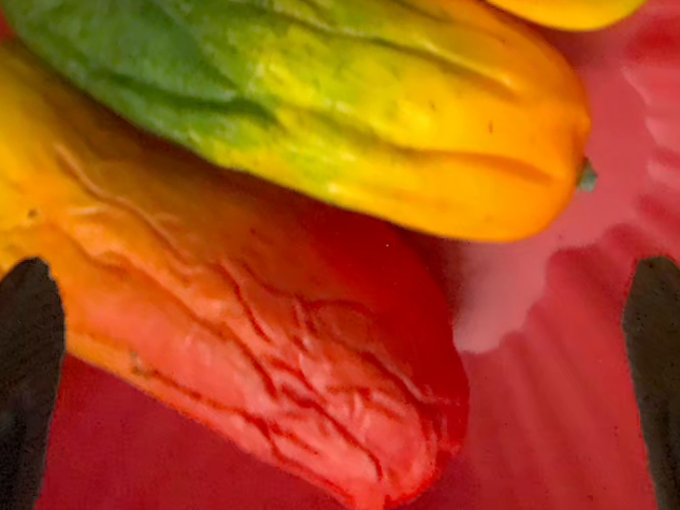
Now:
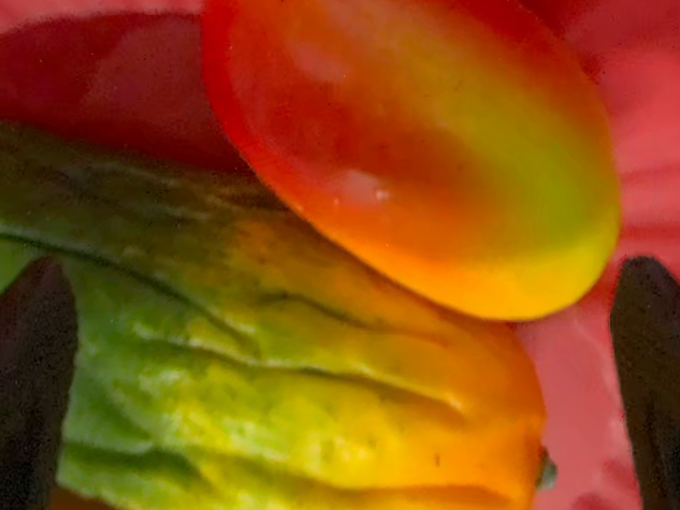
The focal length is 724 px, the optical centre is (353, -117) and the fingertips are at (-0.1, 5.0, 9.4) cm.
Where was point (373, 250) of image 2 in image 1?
out of view
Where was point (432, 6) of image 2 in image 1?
out of view
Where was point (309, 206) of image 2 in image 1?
out of view
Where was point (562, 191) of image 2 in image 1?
out of view
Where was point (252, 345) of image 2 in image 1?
[329, 15]
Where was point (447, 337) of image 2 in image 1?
[506, 37]
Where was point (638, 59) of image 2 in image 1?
out of view
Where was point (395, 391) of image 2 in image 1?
[456, 67]
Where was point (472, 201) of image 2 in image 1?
out of view
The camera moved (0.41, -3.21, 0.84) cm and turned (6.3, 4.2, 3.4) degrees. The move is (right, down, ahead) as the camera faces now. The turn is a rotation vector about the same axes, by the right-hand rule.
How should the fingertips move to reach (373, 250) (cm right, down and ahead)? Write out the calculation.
Same point in image 1: out of view, so can't triangulate
Depth by eye ~ 11.2 cm
Right of the camera ~ 0.3 cm
Down from the camera ~ 5.3 cm
Offset = (right, down, depth) - fingertips = (0.3, 5.3, 11.2) - (-0.1, 5.0, 9.4) = (0.4, 0.3, 1.8) cm
Would closing now pinch that exact spot? maybe
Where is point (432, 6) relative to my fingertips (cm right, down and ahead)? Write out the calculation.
Same point in image 1: out of view, so can't triangulate
Depth by eye ~ 11.2 cm
Right of the camera = (x - centre x) * depth / focal length = (432 - 353) * 11.2 / 724 = 1.2 cm
Down from the camera = (y - centre y) * depth / focal length = (6 - (-117)) * 11.2 / 724 = 1.9 cm
Offset = (right, down, depth) - fingertips = (1.2, 1.9, 11.2) - (-0.1, 5.0, 9.4) = (1.3, -3.1, 1.8) cm
Would closing now pinch that exact spot? no
